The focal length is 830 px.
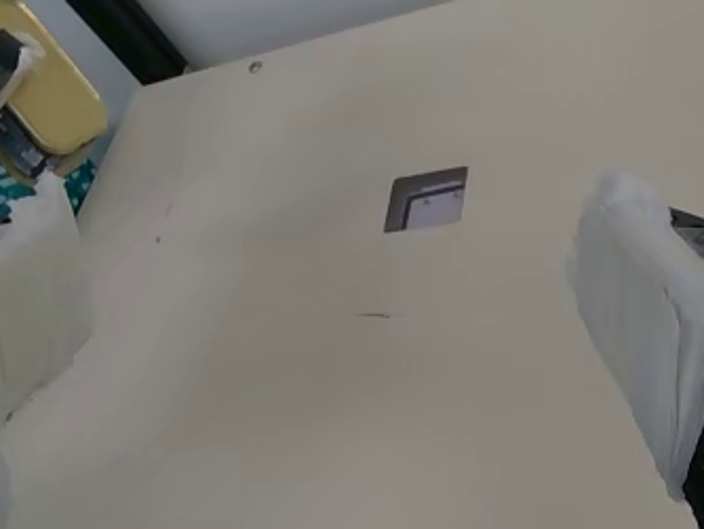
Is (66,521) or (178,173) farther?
(178,173)

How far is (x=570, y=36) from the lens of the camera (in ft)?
2.069

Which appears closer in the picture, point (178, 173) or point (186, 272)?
point (186, 272)

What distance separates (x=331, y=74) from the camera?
0.757 m

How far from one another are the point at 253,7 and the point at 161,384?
1.380ft

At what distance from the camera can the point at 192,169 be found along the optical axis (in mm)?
782

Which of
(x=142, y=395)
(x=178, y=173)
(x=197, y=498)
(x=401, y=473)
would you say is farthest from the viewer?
(x=178, y=173)

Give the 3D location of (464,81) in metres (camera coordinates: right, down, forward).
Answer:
(0.092, -0.149, 0.665)

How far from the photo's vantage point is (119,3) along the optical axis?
0.857 m

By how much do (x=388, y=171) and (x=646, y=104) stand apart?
19.9cm

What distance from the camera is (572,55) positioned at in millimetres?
618

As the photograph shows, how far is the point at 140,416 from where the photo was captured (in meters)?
0.639

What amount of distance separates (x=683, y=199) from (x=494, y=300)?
0.440 ft

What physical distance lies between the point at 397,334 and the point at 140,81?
522 mm

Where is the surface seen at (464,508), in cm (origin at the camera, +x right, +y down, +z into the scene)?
(6.4, 13.8, 47.1)

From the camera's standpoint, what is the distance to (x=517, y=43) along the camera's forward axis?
0.656 metres

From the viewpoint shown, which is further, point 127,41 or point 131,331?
point 127,41

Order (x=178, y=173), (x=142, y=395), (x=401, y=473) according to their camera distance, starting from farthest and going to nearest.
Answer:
(x=178, y=173) > (x=142, y=395) > (x=401, y=473)

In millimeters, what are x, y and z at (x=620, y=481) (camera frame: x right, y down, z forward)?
(142, 115, 436)

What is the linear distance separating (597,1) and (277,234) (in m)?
0.315

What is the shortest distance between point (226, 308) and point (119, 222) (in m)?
0.200

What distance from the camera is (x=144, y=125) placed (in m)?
0.871

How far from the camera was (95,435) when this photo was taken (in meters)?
0.651
